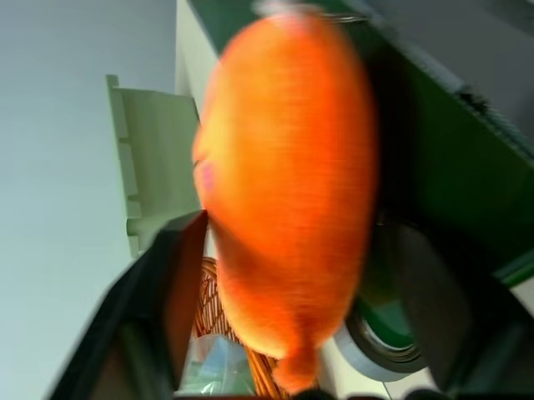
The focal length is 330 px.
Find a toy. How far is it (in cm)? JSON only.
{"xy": [284, 191], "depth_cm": 8.1}
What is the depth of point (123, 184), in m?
0.45
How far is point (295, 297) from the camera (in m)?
0.08
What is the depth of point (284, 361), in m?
0.09
